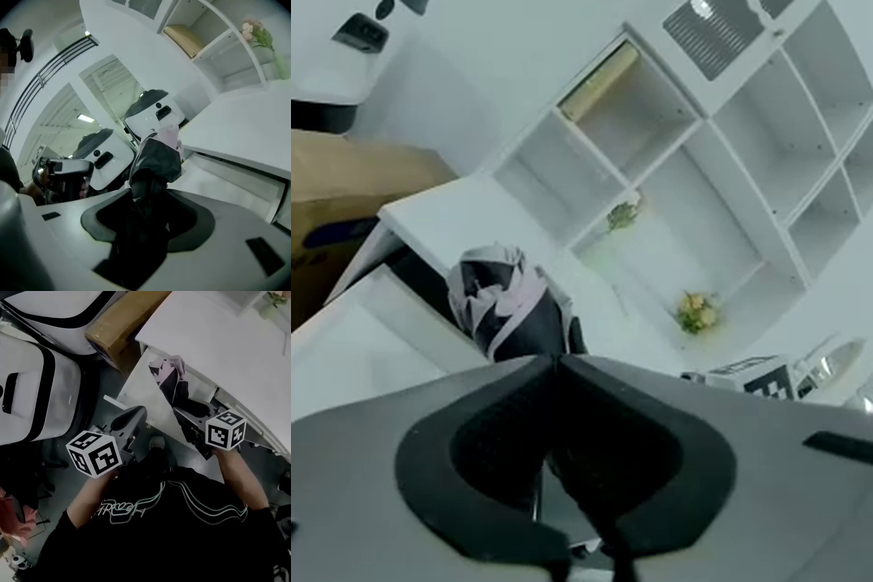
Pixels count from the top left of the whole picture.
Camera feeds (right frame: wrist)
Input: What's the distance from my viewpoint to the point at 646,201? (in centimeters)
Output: 96.6 cm
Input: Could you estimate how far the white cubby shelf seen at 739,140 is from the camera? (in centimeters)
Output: 88.5 cm
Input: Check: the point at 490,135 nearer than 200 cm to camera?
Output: yep
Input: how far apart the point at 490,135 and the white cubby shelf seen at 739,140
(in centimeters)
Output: 92.6 cm
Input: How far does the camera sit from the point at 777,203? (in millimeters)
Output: 828 mm
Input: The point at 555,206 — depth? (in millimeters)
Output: 931 mm
